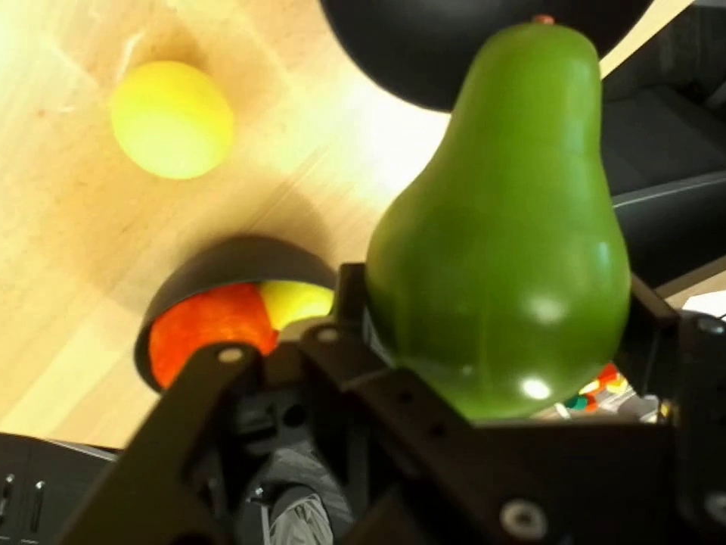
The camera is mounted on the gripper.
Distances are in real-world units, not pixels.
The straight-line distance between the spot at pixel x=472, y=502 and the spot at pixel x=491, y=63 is 0.11 metres.
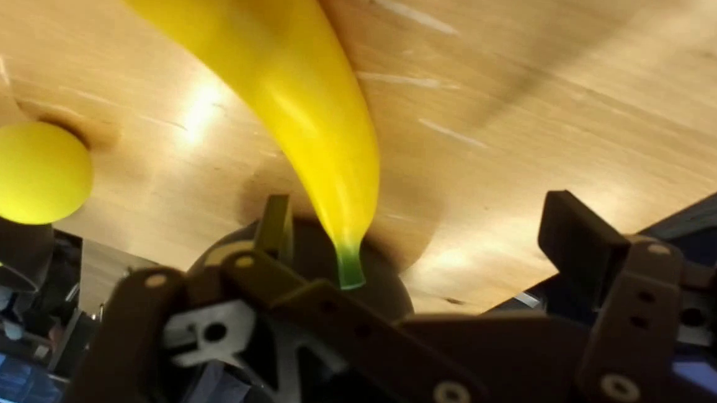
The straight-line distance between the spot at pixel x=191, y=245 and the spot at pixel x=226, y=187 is 0.14 metres.
